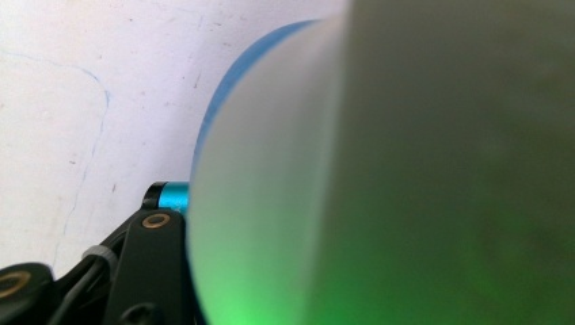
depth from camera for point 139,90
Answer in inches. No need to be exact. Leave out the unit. 10
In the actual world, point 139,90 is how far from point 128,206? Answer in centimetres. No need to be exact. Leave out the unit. 10
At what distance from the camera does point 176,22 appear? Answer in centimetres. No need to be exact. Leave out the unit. 25
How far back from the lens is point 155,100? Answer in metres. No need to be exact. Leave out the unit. 0.24
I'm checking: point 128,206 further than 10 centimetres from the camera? yes
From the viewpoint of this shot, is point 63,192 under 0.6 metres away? yes
